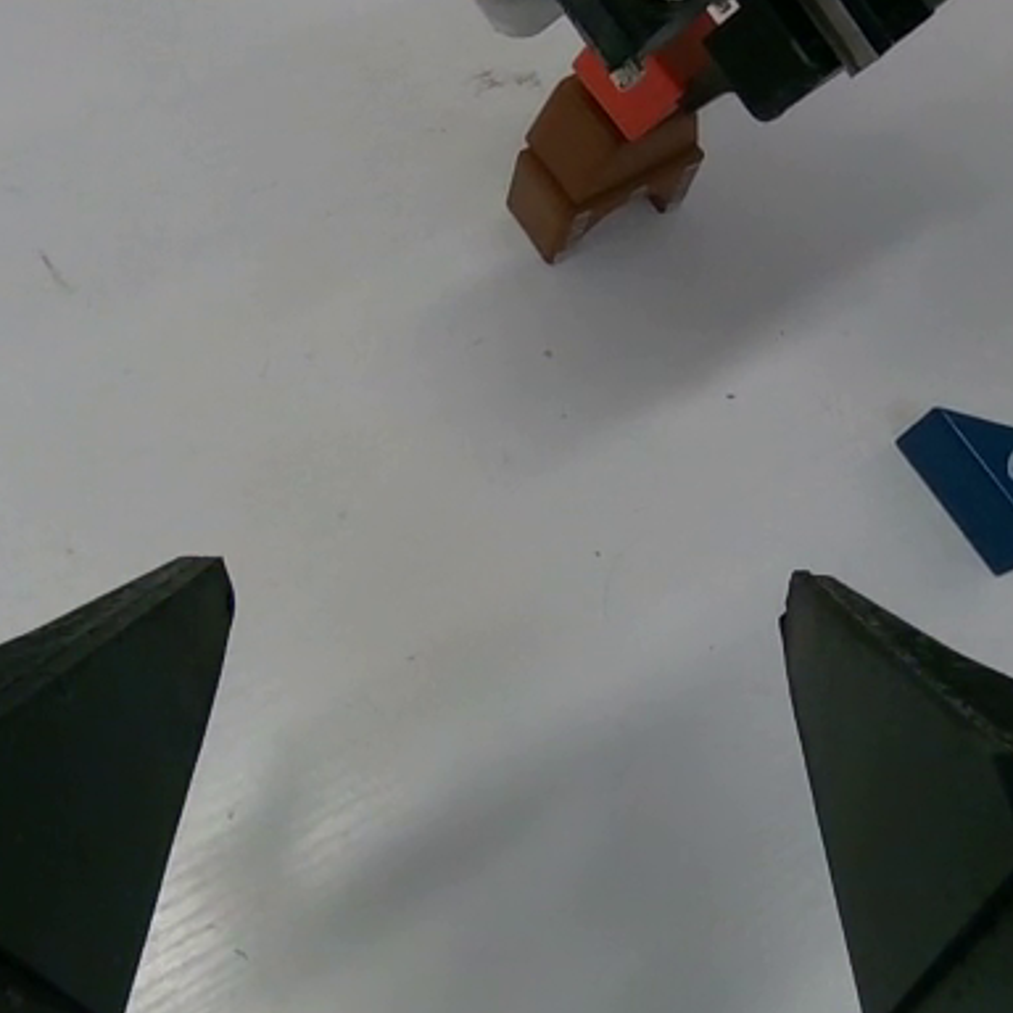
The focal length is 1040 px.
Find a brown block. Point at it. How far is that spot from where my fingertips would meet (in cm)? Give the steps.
Where the fingertips would meet: pixel (498, 592), depth: about 14.9 cm
Brown block: pixel (579, 143), depth: about 32.3 cm
Ahead = object depth - fingertip depth = 32.3 - 14.9 = 17.4 cm
Right of the fingertips: about 1.8 cm
Down from the fingertips: about -12.1 cm
Total distance = sqrt(ahead^2 + right^2 + down^2) = sqrt(17.4^2 + 1.8^2 + (-12.1)^2) = 21.3 cm
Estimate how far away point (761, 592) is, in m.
0.329
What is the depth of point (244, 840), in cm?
27.7
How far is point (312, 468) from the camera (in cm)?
31.8
